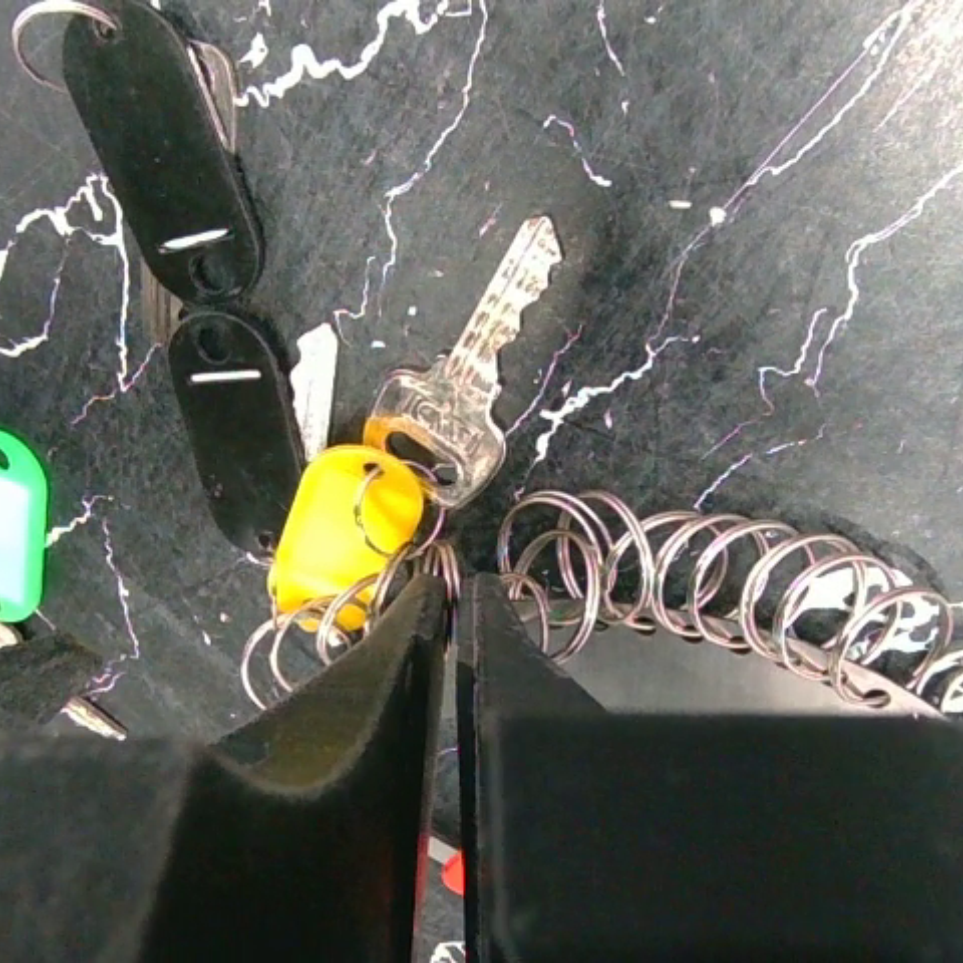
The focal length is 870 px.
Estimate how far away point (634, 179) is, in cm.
12.6
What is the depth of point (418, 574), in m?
0.15
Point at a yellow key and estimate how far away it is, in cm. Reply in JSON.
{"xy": [354, 516], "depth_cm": 15.6}
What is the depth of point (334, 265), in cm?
14.5
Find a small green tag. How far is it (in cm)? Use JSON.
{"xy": [1, 492], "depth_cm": 18.7}
